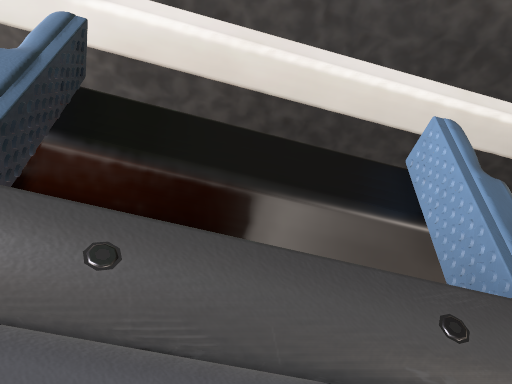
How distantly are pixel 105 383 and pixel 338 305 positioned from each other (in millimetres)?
32

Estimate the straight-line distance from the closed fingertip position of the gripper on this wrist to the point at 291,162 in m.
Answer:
0.023

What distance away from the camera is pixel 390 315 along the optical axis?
66 mm

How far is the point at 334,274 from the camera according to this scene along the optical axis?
68mm

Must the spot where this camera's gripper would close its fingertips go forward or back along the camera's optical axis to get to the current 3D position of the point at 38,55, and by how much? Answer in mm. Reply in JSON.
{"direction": "back", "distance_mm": 37}

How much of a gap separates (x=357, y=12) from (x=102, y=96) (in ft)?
3.113

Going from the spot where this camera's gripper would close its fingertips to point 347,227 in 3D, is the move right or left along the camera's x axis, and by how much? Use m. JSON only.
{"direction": "right", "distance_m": 0.028}

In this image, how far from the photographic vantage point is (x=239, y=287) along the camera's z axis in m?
0.062

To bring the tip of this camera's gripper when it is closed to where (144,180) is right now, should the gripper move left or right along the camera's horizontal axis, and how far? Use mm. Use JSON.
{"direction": "left", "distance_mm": 36}

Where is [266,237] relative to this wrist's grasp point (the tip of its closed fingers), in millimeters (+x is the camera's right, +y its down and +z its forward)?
(2, 46, 5)

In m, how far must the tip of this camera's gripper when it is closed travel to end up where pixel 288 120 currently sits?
1.046

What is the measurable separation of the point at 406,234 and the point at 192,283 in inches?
4.18

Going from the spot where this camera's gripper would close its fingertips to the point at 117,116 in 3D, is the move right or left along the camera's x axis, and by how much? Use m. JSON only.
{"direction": "left", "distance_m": 0.045}

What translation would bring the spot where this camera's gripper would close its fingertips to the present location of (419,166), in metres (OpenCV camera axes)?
(0.052, 0.023, 0.003)

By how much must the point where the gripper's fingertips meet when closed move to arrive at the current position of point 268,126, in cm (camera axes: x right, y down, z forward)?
(3.0, -13.9, 104.7)

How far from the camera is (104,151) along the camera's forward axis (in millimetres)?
134

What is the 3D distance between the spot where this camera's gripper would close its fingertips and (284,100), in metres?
1.014

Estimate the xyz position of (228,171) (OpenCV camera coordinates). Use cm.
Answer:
(-0.8, -0.6, 14.0)

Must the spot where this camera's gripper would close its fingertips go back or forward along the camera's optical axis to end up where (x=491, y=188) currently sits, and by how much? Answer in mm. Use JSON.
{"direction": "back", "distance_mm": 25}

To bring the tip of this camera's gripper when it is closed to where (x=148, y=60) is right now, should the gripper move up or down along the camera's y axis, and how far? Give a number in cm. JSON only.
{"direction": "up", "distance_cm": 12.4}
